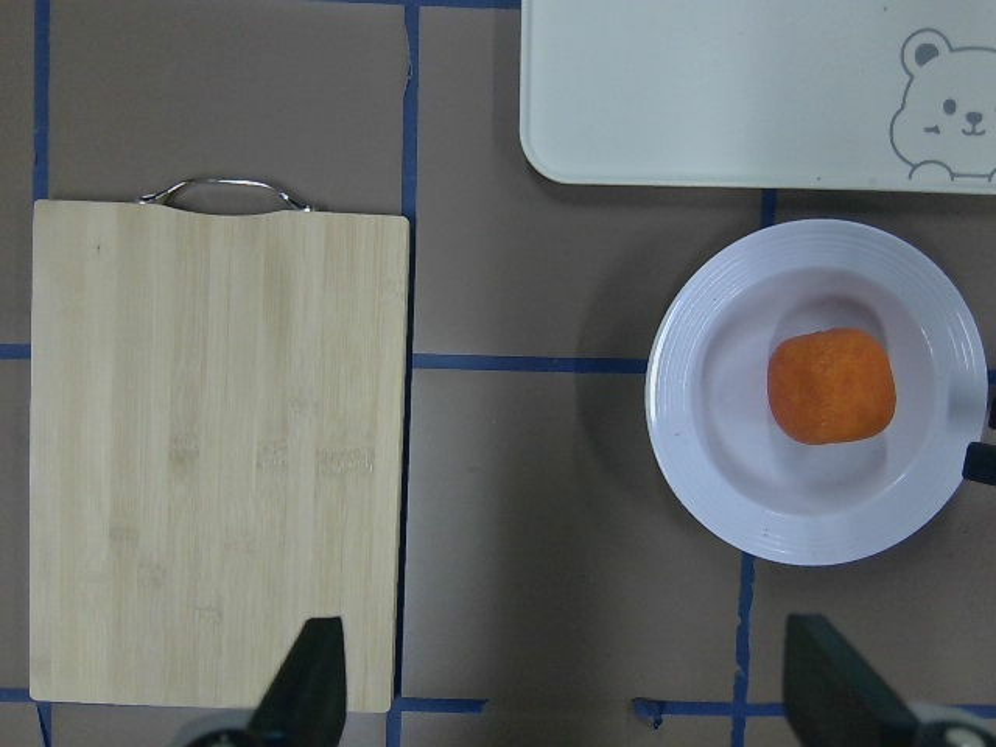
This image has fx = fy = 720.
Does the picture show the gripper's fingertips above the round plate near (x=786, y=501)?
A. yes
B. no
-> B
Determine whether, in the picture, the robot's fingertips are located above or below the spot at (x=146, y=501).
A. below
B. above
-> A
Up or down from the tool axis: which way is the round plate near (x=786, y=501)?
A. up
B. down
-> B
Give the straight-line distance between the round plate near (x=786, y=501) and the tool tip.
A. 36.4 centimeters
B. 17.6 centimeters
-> A
